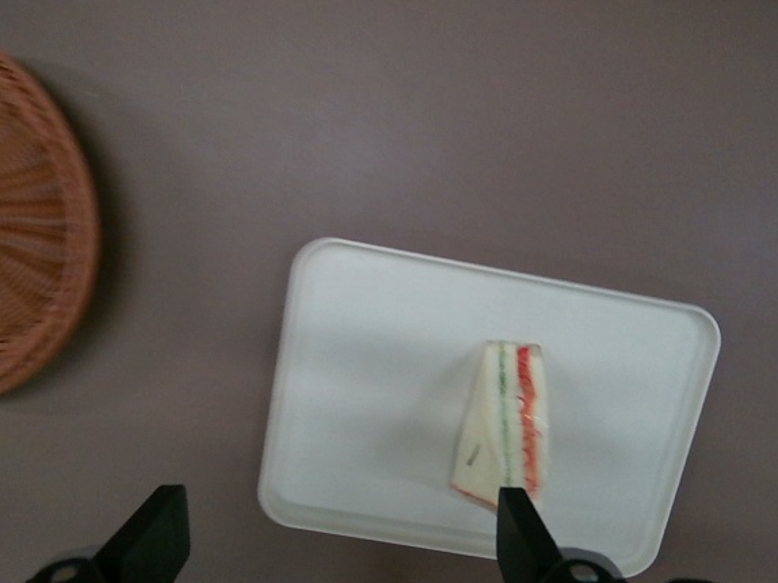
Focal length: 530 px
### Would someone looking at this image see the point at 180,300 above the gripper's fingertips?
yes

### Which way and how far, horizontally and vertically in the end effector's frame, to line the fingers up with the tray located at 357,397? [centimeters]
1.2 centimeters to the left; 6.2 centimeters down

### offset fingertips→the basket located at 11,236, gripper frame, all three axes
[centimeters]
29.3 centimeters to the left; 7.9 centimeters up; 28.3 centimeters forward

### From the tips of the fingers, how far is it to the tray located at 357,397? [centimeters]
30.2 centimeters

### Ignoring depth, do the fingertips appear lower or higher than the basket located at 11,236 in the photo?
lower

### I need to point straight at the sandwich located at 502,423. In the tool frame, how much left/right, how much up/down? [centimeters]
11.8 centimeters to the right; 8.7 centimeters down

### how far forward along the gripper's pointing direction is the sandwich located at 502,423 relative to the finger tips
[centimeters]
29.6 centimeters

